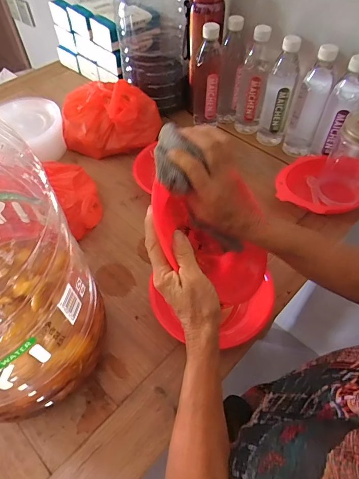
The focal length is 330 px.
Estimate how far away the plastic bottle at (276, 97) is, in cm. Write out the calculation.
Edge pixels: (294, 35), (267, 145)
Real span ≈ 24.2 cm
Span in the image = √((294 - 267)² + (145 - 35)²) = 113 px
Depth = focal length · real span / span in the image = 330 · 24.2 / 113 = 70.7 cm
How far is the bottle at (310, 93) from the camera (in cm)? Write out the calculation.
Edge pixels: (330, 43), (293, 156)
Real span ≈ 25.1 cm
Span in the image = √((330 - 293)² + (156 - 43)²) = 119 px
Depth = focal length · real span / span in the image = 330 · 25.1 / 119 = 69.6 cm
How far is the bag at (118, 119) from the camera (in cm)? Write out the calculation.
Edge pixels: (62, 121), (161, 121)
Real span ≈ 22.3 cm
Span in the image = 161 - 62 = 99 px
Depth = focal length · real span / span in the image = 330 · 22.3 / 99 = 74.3 cm
